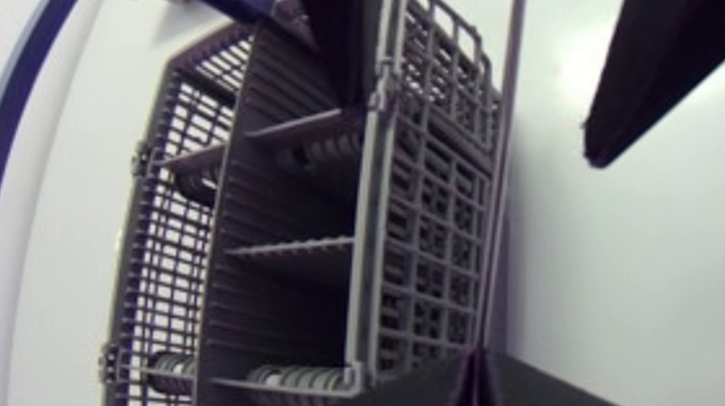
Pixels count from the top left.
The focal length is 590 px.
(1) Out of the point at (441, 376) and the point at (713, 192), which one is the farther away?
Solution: point at (713, 192)
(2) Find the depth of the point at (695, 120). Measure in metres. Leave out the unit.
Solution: 0.238
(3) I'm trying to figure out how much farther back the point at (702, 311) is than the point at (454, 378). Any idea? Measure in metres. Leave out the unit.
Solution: 0.128
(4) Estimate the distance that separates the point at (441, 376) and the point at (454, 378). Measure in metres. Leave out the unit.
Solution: 0.002
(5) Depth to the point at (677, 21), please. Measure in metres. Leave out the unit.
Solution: 0.064
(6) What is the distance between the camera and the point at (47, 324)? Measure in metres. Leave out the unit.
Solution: 0.565
